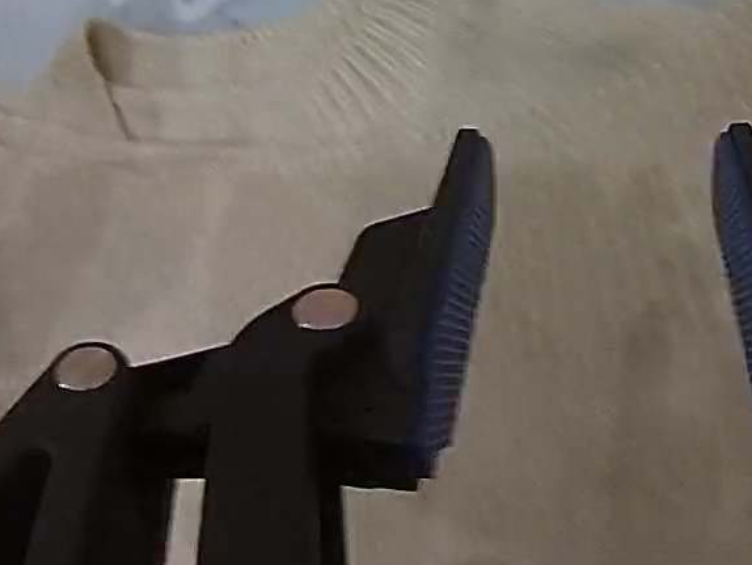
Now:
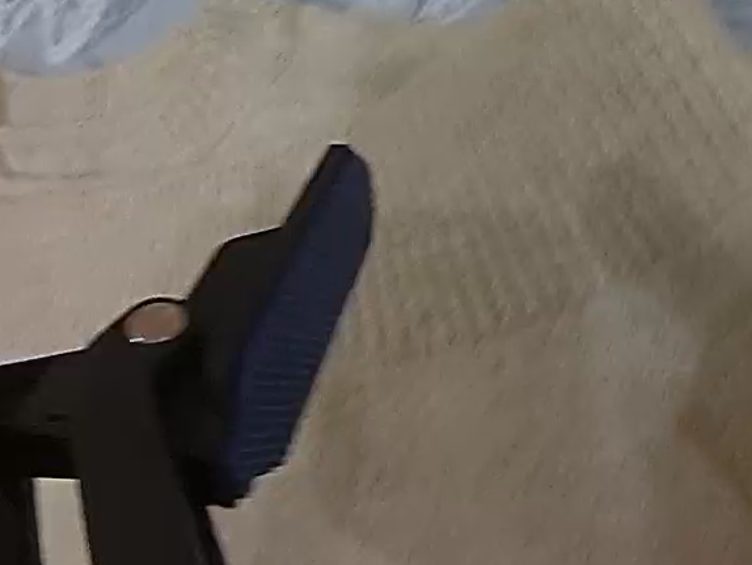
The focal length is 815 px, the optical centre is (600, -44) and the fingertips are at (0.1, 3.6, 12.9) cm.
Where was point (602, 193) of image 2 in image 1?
out of view
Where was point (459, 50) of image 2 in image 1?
[685, 26]
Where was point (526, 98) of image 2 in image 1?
out of view
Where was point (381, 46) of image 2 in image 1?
[591, 19]
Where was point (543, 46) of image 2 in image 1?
out of view
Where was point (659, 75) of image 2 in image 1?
out of view
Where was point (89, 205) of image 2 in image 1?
[233, 175]
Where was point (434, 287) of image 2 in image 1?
[663, 275]
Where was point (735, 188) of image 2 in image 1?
out of view
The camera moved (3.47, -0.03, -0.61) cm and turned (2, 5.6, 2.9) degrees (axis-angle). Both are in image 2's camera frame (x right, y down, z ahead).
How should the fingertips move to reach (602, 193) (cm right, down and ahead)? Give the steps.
Match in image 1: out of view, so can't triangulate
Estimated depth: about 14.4 cm
Right of the camera = (x - centre x) * depth / focal length = (602 - 600) * 14.4 / 815 = 0.0 cm
Down from the camera = (y - centre y) * depth / focal length = (193 - (-44)) * 14.4 / 815 = 4.2 cm
From the fingertips = (right, down, depth) - fingertips = (0.0, 4.2, 14.4) - (0.1, 3.6, 12.9) = (-0.1, 0.6, 1.5) cm
Between the fingers? maybe
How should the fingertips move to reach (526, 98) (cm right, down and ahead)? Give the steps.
Match in image 1: out of view, so can't triangulate
Estimated depth: about 15.7 cm
Right of the camera = (x - centre x) * depth / focal length = (526 - 600) * 15.7 / 815 = -1.4 cm
Down from the camera = (y - centre y) * depth / focal length = (98 - (-44)) * 15.7 / 815 = 2.7 cm
From the fingertips = (right, down, depth) - fingertips = (-1.4, 2.7, 15.7) - (0.1, 3.6, 12.9) = (-1.5, -0.9, 2.8) cm
Between the fingers? no
